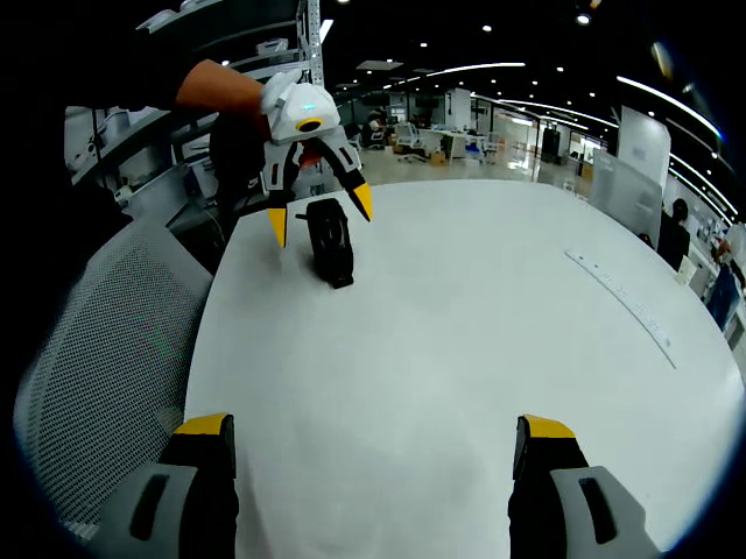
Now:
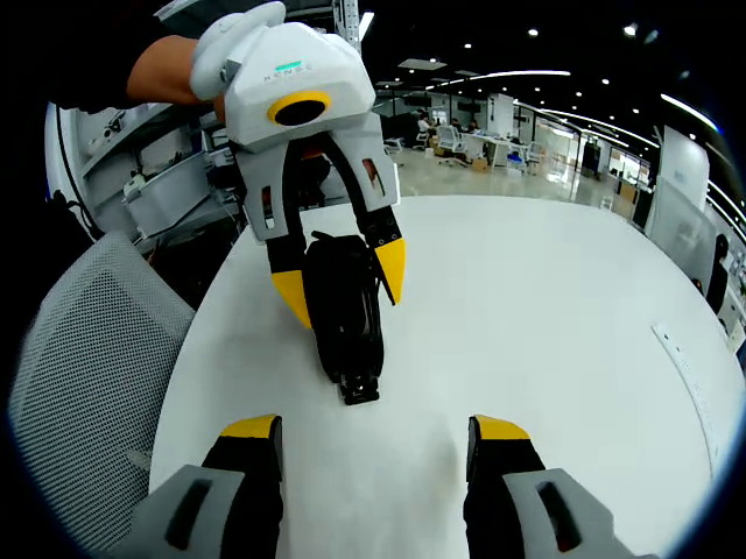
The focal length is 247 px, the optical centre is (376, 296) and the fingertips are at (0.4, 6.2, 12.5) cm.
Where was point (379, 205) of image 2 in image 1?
[351, 168]
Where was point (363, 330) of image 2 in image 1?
[339, 243]
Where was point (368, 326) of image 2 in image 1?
[343, 242]
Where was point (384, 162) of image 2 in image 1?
[351, 149]
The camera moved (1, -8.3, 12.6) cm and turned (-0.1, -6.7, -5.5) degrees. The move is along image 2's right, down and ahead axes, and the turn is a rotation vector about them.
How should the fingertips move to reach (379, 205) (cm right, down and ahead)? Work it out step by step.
Match in image 1: (351, 168)
Lens distortion: too large to triangulate
Depth by eye ≈ 14.3 cm
Right of the camera ≈ 0.2 cm
Down from the camera ≈ -5.5 cm
Offset = (right, down, depth) - fingertips = (0.2, -5.5, 14.3) - (0.4, 6.2, 12.5) = (-0.2, -11.7, 1.8) cm
Between the fingers? no
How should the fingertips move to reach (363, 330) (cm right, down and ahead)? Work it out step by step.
Match in image 1: (339, 243)
Lens distortion: small
Without the rotation = (339, 243) rotated by (0.1, 6.7, 5.5) degrees = (373, 241)
Disparity in y = 241 - 330 = -89 px
Pixels from centre = 241 - 296 = -55 px
Depth = (focal length · move down - pixels from centre · move ahead) / disparity = (247 · (-8.3) - (-55) · 12.6) / (-89) = (-2050.1 - (-693)) / (-89) = -1357.1 / (-89) = 15.2 cm
Right of the camera = (x - centre x) · depth / focal length = (363 - 376) · 15.2 / 247 = -0.8 cm
Down from the camera = (y - centre y) · depth / focal length = (330 - 296) · 15.2 / 247 = 2.1 cm
Offset = (right, down, depth) - fingertips = (-0.8, 2.1, 15.2) - (0.4, 6.2, 12.5) = (-1.2, -4.1, 2.7) cm
Between the fingers? no
